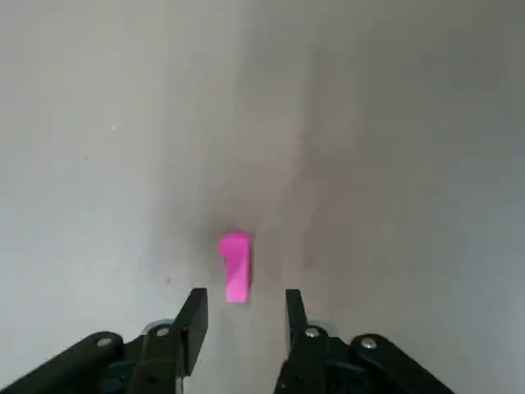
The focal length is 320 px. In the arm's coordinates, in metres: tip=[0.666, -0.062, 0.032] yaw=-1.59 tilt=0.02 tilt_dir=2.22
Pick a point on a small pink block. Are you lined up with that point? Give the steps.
Small pink block: at (234, 245)
Going straight down, the gripper lands at: (250, 284)
Gap right in the image ≈ -0.008 m
Gap up in the image ≈ 0.024 m
Image right, in the arm's axes = (cos(yaw), sin(yaw)) = (cos(-1.59), sin(-1.59)) = (-0.019, -1.000)
Image up, in the arm's axes = (-sin(yaw), cos(yaw)) = (1.000, -0.019)
Move = gap right * image right + gap up * image up = -0.008 * (-0.019, -1.000) + 0.024 * (1.000, -0.019) = (0.024, 0.008) m
Goal = tip + move = (0.666, -0.062) + (0.024, 0.008) = (0.690, -0.054) m
Distance to move = sqrt(0.024^2 + 0.008^2) = 0.025 m
Lined up (within 0.02 m)? 0.025 >= 0.02, so no
